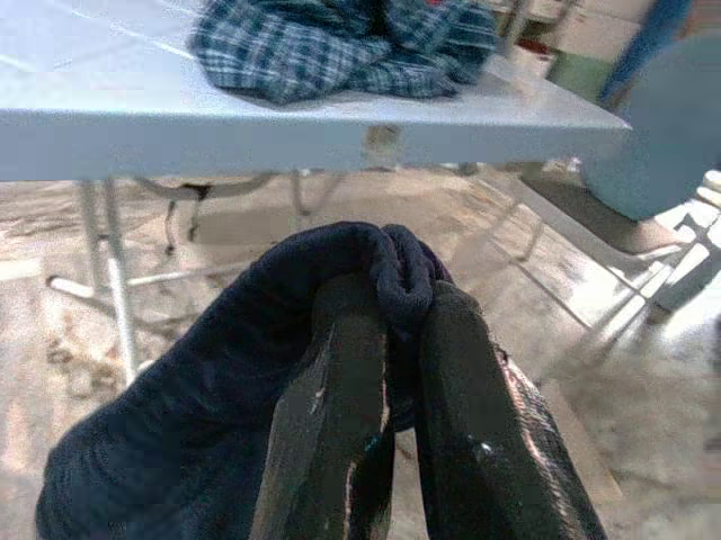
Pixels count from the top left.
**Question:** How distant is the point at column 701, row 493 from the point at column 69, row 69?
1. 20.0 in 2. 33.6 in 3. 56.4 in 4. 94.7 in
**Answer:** 3. 56.4 in

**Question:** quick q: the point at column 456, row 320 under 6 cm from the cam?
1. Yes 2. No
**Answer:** 2. No

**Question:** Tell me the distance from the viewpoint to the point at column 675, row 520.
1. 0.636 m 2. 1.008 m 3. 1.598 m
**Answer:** 2. 1.008 m

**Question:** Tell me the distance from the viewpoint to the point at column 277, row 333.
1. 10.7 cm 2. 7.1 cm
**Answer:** 1. 10.7 cm

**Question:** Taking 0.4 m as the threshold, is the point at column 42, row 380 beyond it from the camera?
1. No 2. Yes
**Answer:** 2. Yes

